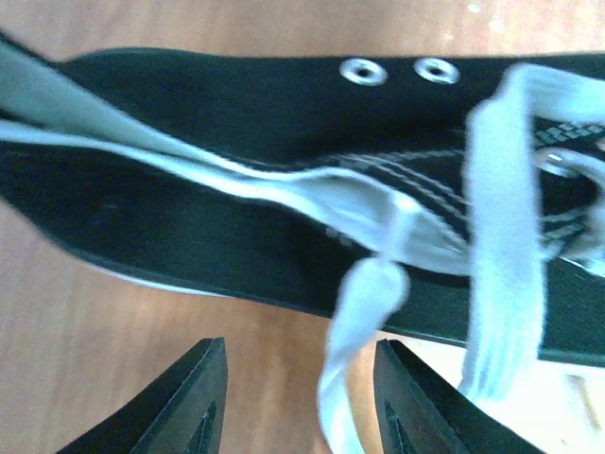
closer one (pixel (254, 42), pixel (202, 80)) - Pixel (202, 80).
closer one (pixel (316, 324), pixel (321, 180)) - Pixel (321, 180).
camera depth of pixel (100, 376) - 11.5 centimetres.
pixel (100, 376) to pixel (202, 80) straight line - 9.5 centimetres.
camera-to-pixel (66, 57) distance - 12.2 centimetres.
